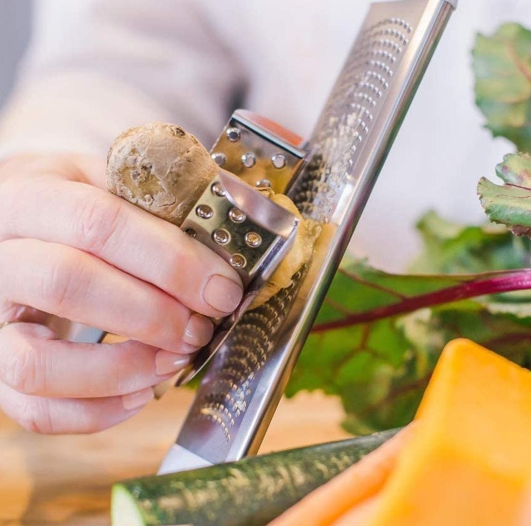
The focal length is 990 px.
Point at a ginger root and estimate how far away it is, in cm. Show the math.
Location: (180, 184)
Edges: (114, 141), (306, 262)
Size in the image = sqrt((306 - 114)^2 + (262 - 141)^2) = 227 px
Physical size: about 7.0 cm
Depth = focal length * physical size / size in the image = 990 * 7.0 / 227 = 30.5 cm
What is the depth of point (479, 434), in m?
0.254
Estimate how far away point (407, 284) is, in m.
0.379
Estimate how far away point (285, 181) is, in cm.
35.9
